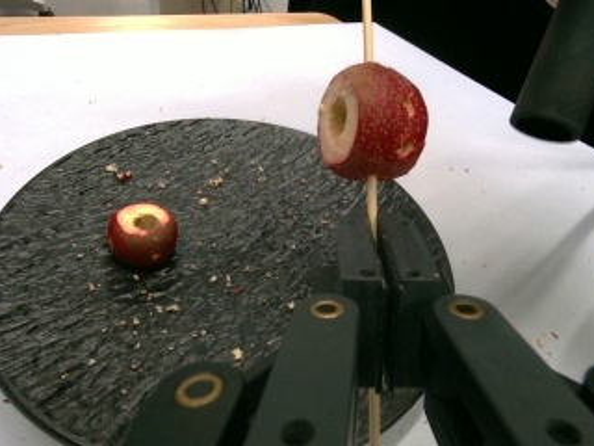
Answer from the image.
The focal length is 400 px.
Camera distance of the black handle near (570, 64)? The depth is 4.8 in.
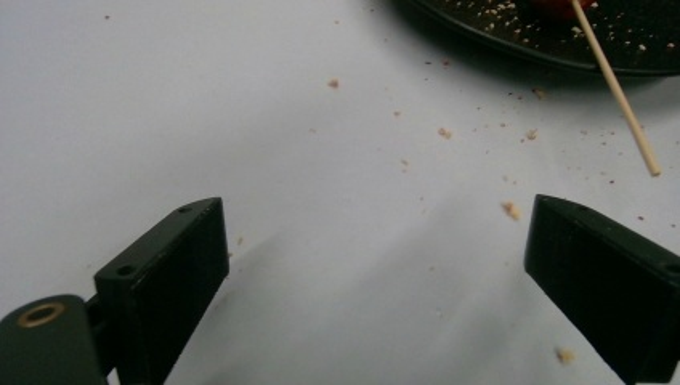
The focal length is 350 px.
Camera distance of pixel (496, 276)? The depth is 4.6 in.
